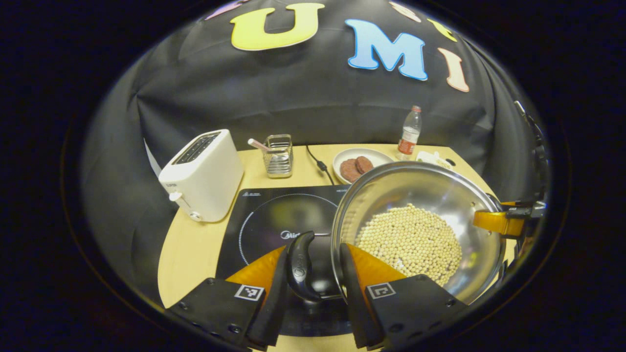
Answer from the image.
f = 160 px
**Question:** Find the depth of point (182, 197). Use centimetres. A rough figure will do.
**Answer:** 23 cm

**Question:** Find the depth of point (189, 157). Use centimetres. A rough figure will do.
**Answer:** 26 cm

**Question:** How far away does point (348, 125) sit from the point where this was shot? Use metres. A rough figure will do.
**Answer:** 0.54 m

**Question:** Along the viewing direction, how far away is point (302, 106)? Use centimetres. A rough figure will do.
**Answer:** 48 cm

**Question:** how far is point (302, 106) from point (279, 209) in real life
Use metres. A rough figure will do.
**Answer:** 0.38 m

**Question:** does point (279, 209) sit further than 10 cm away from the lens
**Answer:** Yes

